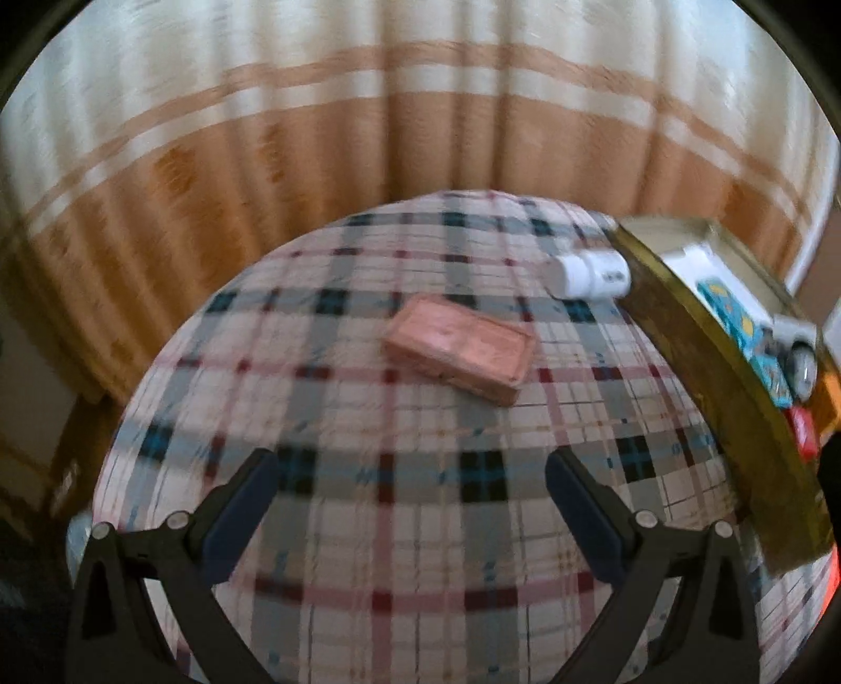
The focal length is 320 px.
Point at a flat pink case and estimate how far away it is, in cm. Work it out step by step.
Pixel: (460, 348)
Endpoints: (393, 318), (528, 372)
Span in pixels = √((528 - 393)² + (372 - 318)²) = 145 px
True span ≈ 7.3 cm
Distance from the camera = focal length · true span / span in pixels = 320 · 7.3 / 145 = 16.1 cm
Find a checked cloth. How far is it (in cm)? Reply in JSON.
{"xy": [368, 526], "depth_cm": 11.6}
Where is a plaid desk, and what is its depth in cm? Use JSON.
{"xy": [400, 526], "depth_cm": 11.6}
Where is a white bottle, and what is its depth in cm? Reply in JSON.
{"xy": [592, 274], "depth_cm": 17.9}
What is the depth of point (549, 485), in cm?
9.8
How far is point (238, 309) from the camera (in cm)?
19.0
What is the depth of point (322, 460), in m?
0.13
